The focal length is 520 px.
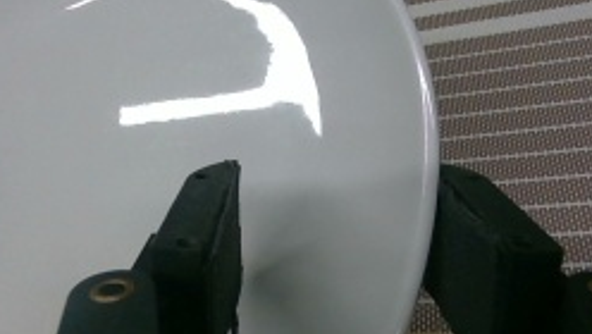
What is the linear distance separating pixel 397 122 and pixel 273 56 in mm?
56

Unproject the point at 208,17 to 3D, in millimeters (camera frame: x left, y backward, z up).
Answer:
(27, -162, 47)

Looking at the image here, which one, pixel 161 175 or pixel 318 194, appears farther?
pixel 161 175

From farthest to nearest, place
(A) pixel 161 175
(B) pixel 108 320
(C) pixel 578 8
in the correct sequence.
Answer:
1. (C) pixel 578 8
2. (A) pixel 161 175
3. (B) pixel 108 320

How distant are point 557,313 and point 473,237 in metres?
0.01

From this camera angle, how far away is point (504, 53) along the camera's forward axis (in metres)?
0.26

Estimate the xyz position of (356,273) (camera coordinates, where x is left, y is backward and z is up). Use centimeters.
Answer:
(-1.1, -9.3, -1.9)

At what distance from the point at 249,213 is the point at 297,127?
2.4 centimetres

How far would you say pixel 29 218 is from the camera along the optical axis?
15.9 centimetres

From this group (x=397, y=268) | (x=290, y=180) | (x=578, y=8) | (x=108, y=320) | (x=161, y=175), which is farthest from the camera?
(x=578, y=8)

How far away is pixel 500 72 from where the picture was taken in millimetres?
251

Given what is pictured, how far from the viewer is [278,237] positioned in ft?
0.35

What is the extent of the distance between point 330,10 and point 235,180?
0.06m

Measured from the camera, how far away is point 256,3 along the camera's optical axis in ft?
0.51

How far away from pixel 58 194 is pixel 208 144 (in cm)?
5.5

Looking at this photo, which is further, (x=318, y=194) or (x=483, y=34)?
(x=483, y=34)

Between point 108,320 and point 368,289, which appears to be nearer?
point 108,320

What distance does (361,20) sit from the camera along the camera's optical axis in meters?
0.12

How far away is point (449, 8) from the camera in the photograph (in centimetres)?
28.6

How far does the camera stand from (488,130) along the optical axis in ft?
0.78

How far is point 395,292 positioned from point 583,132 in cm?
17.4

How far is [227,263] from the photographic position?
0.08m

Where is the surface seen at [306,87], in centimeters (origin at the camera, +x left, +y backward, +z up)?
(-0.3, -13.0, 2.0)
